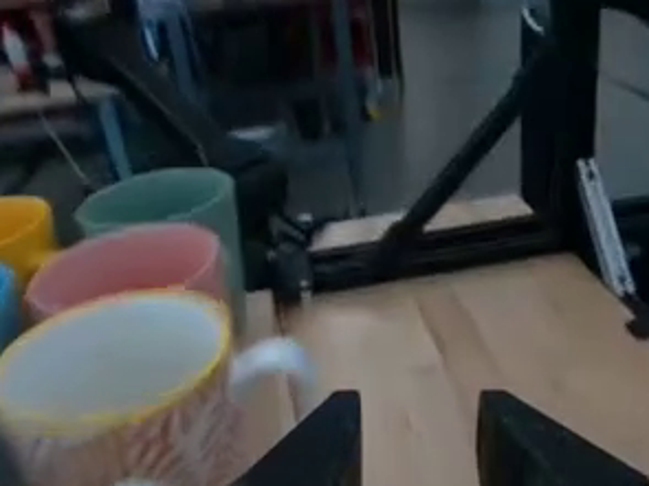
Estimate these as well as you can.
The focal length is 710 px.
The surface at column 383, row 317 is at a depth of 0.74 meters.
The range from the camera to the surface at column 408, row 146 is 3.27 meters.
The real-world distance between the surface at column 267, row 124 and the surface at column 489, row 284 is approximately 2.62 meters.
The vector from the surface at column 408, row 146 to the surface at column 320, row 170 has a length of 0.42 meters.
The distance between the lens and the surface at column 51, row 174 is 3.76 meters.
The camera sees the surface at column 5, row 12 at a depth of 3.69 meters.
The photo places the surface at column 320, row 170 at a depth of 3.23 meters.
